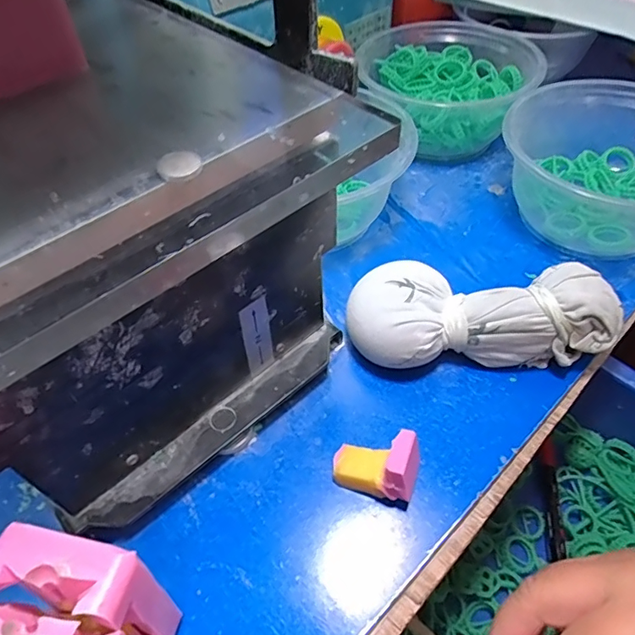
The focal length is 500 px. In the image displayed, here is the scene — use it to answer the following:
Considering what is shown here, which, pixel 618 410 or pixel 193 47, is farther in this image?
pixel 618 410

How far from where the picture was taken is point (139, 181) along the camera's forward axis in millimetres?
131

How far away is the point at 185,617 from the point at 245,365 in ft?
0.349

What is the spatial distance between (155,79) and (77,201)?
0.068 metres

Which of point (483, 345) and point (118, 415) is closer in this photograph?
point (118, 415)

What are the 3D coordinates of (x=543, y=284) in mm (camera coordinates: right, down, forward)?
(113, -16, 248)

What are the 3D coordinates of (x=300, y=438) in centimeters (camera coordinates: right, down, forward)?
(-0.8, 6.0, 24.6)

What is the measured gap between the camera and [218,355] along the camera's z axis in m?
0.220

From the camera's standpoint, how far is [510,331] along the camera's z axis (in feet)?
0.801

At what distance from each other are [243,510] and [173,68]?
183 mm

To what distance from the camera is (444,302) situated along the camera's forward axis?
10.14 inches

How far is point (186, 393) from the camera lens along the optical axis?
21.9 cm

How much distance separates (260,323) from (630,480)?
0.297m

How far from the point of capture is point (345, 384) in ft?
0.867

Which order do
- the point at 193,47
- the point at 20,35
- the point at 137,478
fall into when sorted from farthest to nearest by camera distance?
the point at 137,478 → the point at 193,47 → the point at 20,35

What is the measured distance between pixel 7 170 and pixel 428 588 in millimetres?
214

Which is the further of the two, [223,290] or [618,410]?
[618,410]

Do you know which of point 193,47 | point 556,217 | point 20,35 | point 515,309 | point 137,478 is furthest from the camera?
point 556,217

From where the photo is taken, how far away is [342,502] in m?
0.226

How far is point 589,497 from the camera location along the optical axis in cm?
35.4

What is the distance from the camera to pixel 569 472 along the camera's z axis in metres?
0.360

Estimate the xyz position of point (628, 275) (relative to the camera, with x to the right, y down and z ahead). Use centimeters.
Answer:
(19.1, -2.6, 30.5)

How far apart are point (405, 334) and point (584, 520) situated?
8.39 inches
